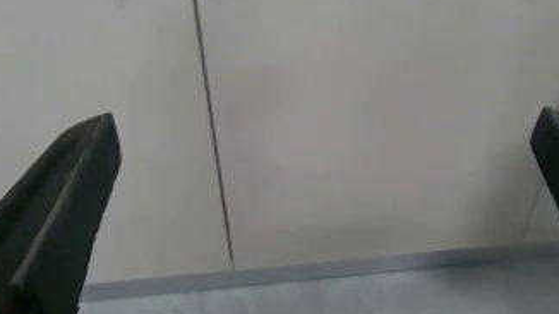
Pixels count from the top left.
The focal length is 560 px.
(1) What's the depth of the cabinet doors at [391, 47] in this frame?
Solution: The depth is 21.4 inches.
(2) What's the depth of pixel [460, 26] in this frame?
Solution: The depth is 21.2 inches.
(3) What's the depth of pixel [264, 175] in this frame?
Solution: The depth is 25.2 inches.
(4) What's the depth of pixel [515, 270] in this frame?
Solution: The depth is 34.5 inches.
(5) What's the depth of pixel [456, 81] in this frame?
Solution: The depth is 22.8 inches.
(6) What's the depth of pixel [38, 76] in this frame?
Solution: The depth is 20.2 inches.
